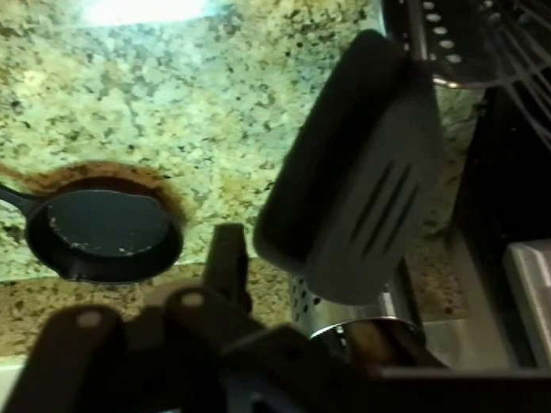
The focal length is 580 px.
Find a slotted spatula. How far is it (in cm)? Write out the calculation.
Pixel: (375, 212)
Edge pixels: (305, 279), (420, 68)
Span in pixels = √((420 − 305)² + (279 − 68)²) = 240 px
True span ≈ 10.9 cm
Distance from the camera = focal length × true span ÷ span in pixels = 580 × 10.9 ÷ 240 = 26.3 cm
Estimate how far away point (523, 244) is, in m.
0.525
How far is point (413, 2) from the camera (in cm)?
24.9
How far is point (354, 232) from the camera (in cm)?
26.8
